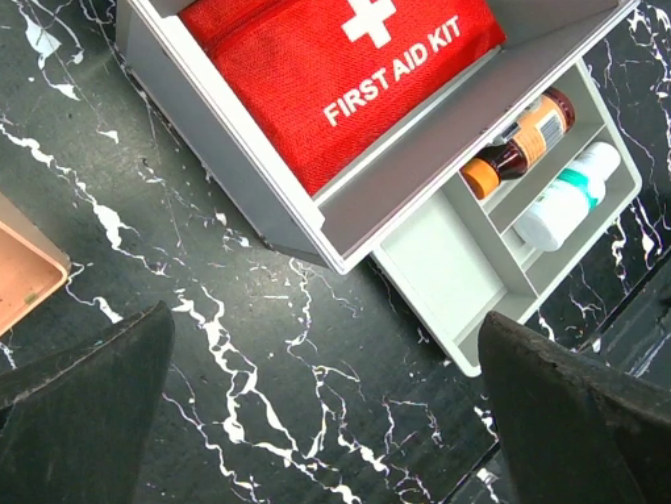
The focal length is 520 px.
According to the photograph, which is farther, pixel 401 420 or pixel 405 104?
pixel 401 420

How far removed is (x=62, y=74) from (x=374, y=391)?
0.990 ft

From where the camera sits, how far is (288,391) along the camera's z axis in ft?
1.217

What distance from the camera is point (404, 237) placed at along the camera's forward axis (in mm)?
395

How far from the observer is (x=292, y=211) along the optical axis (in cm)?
23.6

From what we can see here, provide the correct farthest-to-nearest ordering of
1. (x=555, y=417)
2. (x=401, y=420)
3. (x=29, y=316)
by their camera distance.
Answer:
1. (x=401, y=420)
2. (x=29, y=316)
3. (x=555, y=417)

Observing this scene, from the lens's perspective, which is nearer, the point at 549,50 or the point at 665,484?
the point at 665,484

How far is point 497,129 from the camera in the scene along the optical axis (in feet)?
0.900

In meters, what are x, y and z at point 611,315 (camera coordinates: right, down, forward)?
(0.267, 0.061, 0.499)

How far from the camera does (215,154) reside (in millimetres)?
281

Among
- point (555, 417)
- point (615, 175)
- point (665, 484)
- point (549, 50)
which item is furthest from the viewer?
point (615, 175)

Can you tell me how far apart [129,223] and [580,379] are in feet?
0.937

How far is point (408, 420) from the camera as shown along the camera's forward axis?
0.415 meters

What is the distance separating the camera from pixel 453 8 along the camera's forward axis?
34.3 centimetres

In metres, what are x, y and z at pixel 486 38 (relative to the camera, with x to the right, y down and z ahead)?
(0.106, -0.150, 0.363)

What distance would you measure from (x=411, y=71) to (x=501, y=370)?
26.0 centimetres

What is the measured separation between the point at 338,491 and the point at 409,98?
296 mm

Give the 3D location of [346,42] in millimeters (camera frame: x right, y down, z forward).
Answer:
(7, -131, 324)

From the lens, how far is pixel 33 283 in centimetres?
29.6

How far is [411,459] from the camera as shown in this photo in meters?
0.421

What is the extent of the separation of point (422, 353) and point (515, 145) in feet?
0.572

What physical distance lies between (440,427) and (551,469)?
348 mm
